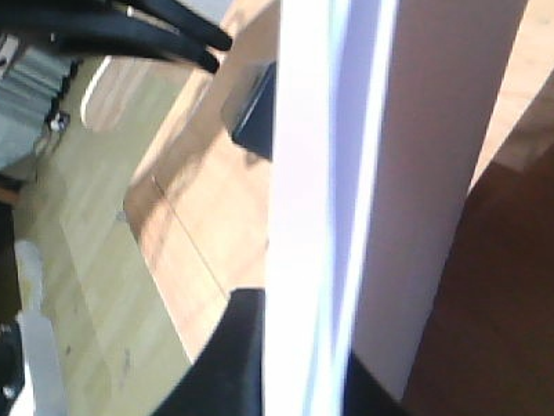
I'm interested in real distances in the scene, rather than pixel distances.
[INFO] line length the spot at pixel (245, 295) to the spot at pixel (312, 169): 4 cm
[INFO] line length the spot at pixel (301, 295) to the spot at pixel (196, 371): 2 cm
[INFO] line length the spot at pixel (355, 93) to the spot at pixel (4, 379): 46 cm
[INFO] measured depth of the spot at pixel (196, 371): 9 cm
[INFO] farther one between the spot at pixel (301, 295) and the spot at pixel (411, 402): the spot at pixel (411, 402)
